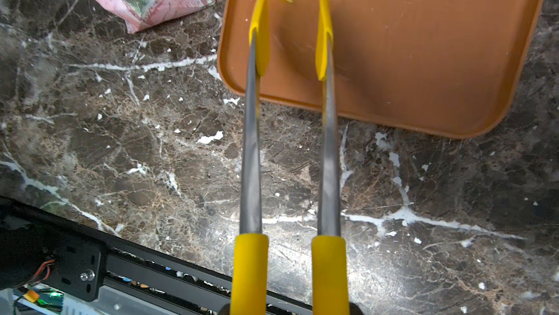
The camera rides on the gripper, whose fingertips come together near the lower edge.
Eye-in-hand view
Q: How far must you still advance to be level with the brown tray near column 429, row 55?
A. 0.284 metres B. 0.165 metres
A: B
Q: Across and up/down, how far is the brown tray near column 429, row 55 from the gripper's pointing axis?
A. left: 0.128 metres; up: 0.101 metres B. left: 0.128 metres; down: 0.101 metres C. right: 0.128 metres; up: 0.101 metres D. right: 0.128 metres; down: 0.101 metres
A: C
